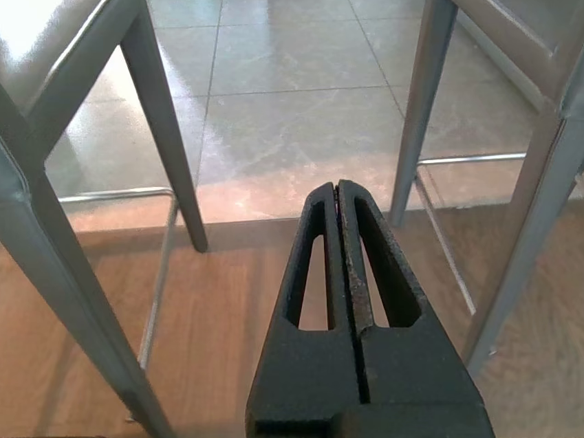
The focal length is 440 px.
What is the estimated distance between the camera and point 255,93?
1.51m

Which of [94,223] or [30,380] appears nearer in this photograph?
[30,380]

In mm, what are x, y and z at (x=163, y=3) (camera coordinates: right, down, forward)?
(-624, -1050, 2157)

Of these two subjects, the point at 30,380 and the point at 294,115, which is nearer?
the point at 30,380

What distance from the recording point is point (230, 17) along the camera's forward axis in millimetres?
2003

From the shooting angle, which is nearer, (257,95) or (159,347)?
(159,347)

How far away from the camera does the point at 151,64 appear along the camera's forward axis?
0.65 metres

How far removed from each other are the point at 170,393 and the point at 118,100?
3.497ft

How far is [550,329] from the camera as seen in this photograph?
834 millimetres

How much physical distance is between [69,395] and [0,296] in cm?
30.4

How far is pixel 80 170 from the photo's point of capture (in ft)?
4.03

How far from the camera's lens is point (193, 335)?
2.820ft

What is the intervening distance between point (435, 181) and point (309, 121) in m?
0.44

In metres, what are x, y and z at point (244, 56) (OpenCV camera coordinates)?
(-0.181, -0.627, 1.710)

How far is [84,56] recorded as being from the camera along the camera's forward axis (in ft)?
1.41

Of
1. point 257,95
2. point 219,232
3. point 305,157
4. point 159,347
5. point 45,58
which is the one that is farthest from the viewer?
point 257,95

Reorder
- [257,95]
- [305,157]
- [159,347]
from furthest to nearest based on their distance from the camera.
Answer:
[257,95] → [305,157] → [159,347]

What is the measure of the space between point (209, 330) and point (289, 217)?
0.34 m

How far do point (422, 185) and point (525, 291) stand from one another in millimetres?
316

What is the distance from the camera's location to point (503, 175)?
45.68 inches

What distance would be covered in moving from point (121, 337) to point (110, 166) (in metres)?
0.86

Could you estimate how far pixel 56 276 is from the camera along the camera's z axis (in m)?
0.38

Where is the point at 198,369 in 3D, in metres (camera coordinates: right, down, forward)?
(-0.168, 0.272, 0.809)
